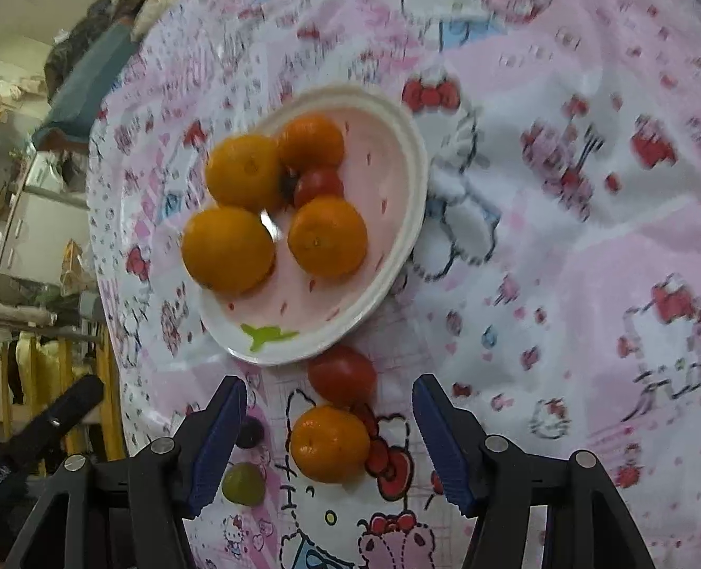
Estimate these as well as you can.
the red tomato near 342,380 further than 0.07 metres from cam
yes

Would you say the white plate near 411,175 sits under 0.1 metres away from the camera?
no

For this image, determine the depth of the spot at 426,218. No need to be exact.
0.17 metres

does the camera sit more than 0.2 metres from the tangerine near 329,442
no

